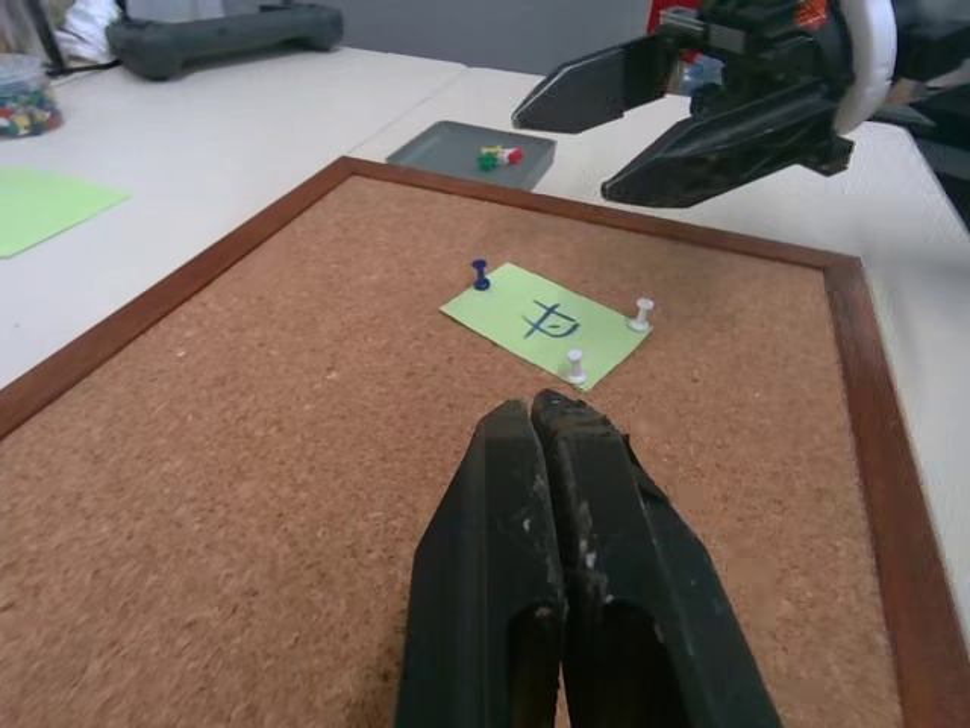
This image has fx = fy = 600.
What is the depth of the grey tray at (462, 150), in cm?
41.5
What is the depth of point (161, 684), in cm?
13.2
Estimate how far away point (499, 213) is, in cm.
32.2
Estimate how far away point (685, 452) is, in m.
0.19
